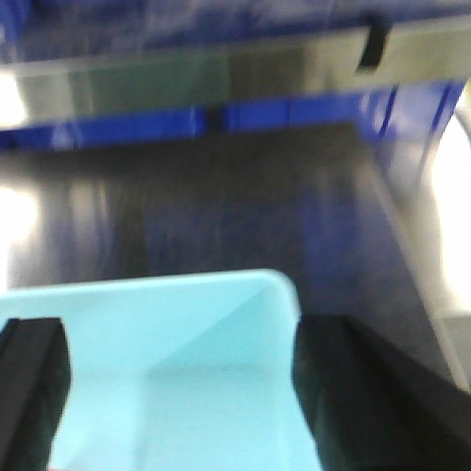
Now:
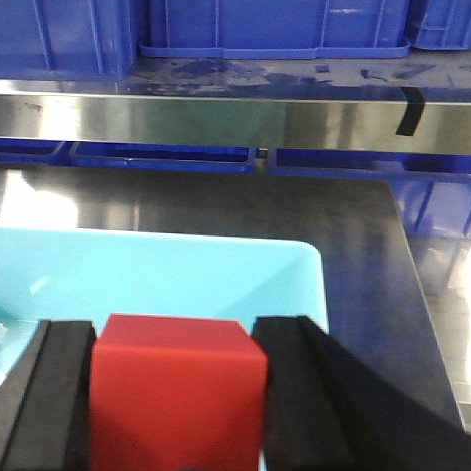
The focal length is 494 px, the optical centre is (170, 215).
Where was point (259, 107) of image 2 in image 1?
[191, 58]
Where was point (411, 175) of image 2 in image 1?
hidden
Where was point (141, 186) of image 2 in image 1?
[70, 170]
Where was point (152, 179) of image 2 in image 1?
[82, 159]
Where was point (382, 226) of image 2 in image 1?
[353, 182]
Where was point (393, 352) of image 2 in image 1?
hidden
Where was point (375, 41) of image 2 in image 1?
out of view
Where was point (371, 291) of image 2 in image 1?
[350, 271]
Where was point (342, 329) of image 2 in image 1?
hidden
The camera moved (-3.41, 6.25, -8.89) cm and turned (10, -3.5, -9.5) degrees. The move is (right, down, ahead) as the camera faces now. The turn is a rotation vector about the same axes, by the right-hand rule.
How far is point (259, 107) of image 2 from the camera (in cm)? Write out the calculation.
In image 1: (191, 58)
Lens distortion: small
With the camera's turn undone = (191, 58) rotated by (-10, 3.5, 9.5) degrees = (238, 156)
Shift in y = 156 - 107 = 49 px
Pixels from centre = 156 - 215 = -59 px
Depth = (focal length * move down - pixels from centre * move ahead) / shift = (494 * 6.25 - (-59) * (-8.89)) / 49 = (3087.5 - 524.51) / 49 = 2562.99 / 49 = 52.3 cm
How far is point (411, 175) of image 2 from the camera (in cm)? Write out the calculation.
In image 1: hidden, so can't triangulate
Depth by eye ≈ 101.5 cm
